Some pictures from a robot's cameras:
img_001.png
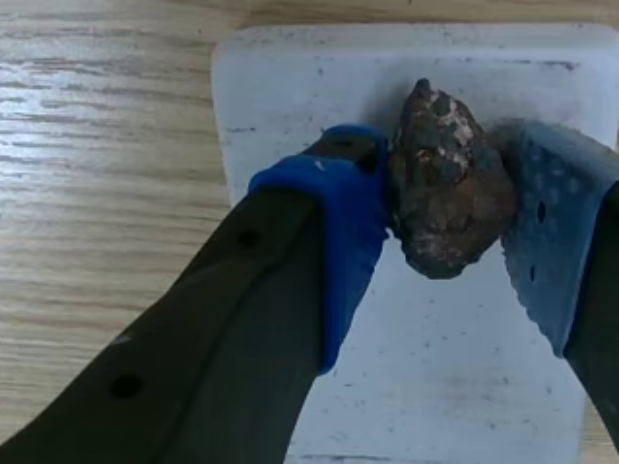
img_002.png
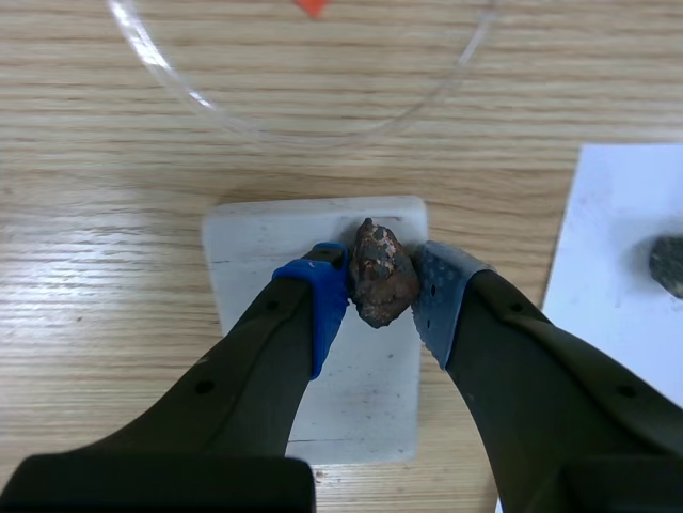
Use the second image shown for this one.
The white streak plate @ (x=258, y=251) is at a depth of 111 mm.
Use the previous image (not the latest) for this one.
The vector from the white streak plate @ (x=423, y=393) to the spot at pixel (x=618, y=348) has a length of 37 mm.
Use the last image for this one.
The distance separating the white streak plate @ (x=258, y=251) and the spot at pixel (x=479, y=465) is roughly 135 mm.
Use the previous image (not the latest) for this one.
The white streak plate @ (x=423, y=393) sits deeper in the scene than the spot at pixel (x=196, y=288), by 39 mm.
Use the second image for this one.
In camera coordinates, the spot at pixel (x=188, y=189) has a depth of 117 mm.
